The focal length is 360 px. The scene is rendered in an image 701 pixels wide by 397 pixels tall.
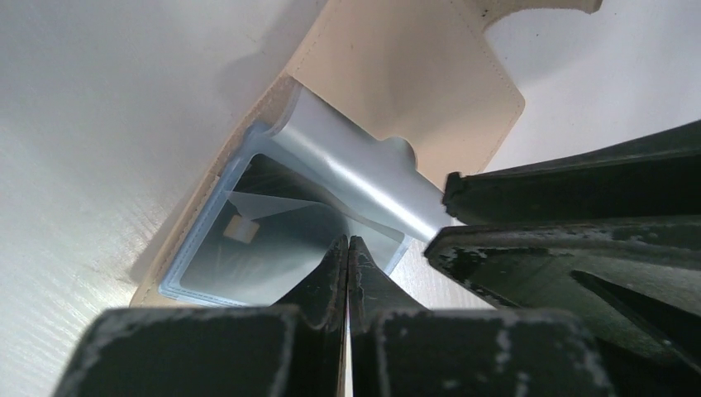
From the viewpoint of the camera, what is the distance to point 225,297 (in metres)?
0.137

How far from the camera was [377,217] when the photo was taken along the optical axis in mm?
151

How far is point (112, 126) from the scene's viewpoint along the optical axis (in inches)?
4.12

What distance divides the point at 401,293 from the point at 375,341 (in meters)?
0.054

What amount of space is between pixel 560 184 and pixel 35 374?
0.625ft

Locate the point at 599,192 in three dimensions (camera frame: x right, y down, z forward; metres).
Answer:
(0.070, -0.002, 0.100)

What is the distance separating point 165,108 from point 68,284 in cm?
7.0

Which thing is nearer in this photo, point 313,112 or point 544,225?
point 544,225

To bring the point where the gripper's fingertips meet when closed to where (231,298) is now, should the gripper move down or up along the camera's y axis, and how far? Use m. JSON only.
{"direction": "down", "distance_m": 0.021}

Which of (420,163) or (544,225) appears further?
(420,163)

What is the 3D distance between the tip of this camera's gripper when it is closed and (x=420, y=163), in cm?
4.7

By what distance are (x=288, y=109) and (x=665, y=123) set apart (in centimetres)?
27.6

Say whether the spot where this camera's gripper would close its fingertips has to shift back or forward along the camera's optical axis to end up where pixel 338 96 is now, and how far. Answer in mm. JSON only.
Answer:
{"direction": "back", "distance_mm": 19}

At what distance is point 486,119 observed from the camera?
0.556 feet

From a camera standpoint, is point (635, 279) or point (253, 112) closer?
point (635, 279)

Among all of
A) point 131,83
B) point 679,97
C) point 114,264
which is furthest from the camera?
point 679,97

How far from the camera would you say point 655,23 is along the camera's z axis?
0.635ft

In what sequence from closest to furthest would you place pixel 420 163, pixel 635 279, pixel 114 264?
pixel 635 279, pixel 114 264, pixel 420 163

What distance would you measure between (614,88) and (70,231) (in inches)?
10.62

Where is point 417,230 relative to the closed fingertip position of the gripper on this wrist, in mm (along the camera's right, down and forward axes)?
(30, -4, 6)

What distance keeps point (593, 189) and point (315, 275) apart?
8.2 centimetres

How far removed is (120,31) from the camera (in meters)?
0.095

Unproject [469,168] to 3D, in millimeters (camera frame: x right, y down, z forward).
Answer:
(58, -16, 176)

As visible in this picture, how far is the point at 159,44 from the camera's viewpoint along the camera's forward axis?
100mm

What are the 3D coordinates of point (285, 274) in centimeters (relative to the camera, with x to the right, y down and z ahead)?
(-2.7, 3.0, 14.6)

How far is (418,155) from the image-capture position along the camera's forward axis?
0.514 feet

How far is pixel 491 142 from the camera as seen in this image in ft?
0.584
